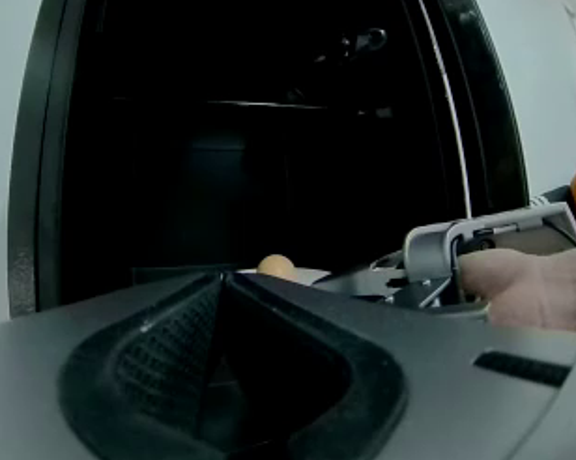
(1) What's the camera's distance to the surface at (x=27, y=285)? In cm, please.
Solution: Roughly 13.8 cm.
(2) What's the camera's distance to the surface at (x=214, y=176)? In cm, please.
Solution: Roughly 50.1 cm.
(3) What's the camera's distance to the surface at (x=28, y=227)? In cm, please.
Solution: Roughly 13.5 cm.
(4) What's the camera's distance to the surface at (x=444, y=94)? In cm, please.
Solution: Roughly 26.7 cm.
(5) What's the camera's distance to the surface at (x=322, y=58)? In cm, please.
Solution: Roughly 35.7 cm.
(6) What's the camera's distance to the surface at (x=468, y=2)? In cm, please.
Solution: Roughly 22.5 cm.
